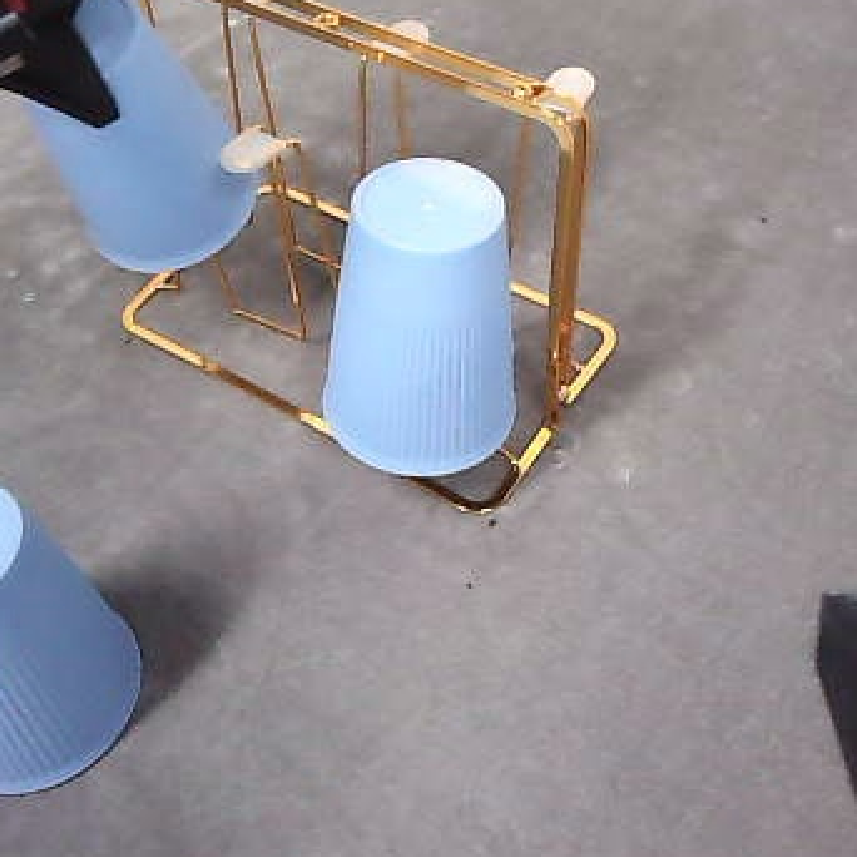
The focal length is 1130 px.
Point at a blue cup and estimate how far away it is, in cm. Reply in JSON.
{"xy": [422, 337], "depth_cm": 40.2}
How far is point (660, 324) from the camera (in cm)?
55.6
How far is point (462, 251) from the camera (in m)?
0.39
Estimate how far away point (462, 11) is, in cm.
75.3
